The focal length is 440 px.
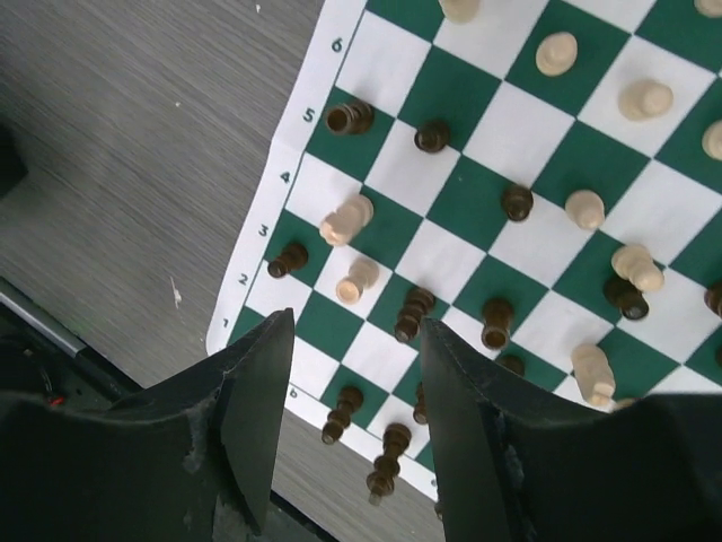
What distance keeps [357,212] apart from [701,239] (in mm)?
159

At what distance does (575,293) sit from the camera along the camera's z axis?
0.222 meters

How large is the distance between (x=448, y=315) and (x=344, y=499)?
17.5 centimetres

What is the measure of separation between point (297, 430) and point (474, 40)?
26.6 cm

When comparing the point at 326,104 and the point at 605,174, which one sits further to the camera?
the point at 326,104

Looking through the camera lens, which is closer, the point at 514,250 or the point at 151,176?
the point at 514,250

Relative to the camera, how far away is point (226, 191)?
0.264m

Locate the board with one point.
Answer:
(296, 147)

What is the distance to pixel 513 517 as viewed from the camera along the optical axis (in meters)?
0.065

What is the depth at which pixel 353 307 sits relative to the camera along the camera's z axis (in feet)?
0.864

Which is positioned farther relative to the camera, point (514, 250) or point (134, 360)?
point (134, 360)

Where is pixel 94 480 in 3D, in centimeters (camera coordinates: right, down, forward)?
(-2.7, 2.1, 4.5)

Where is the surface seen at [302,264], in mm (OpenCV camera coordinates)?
(-35, -3, 257)

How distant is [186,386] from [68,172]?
28.3 cm

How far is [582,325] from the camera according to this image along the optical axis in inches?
8.92

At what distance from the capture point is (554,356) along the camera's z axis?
0.237m

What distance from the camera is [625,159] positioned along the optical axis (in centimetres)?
19.5

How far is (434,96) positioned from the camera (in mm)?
210
